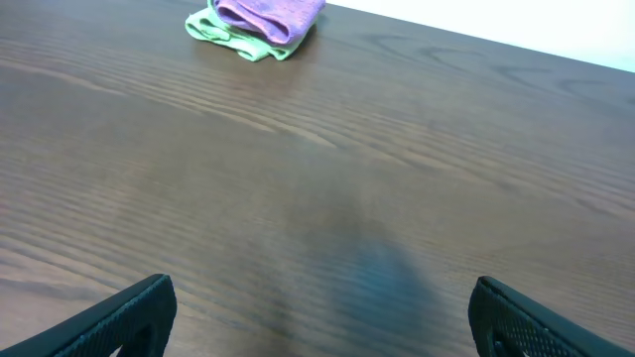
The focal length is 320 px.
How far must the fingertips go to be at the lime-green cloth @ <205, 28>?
around 15.6 inches
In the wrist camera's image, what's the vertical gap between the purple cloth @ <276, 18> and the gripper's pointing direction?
3.0 inches up
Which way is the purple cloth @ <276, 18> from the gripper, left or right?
left
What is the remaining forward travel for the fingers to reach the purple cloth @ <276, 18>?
around 13.3 inches
